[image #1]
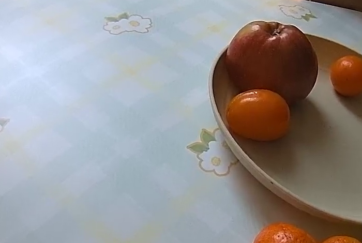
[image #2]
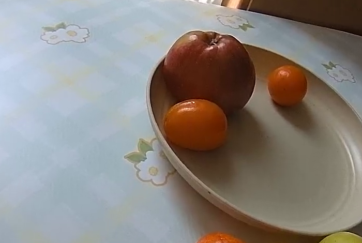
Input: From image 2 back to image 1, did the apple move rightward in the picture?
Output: yes
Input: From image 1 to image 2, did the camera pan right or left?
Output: right
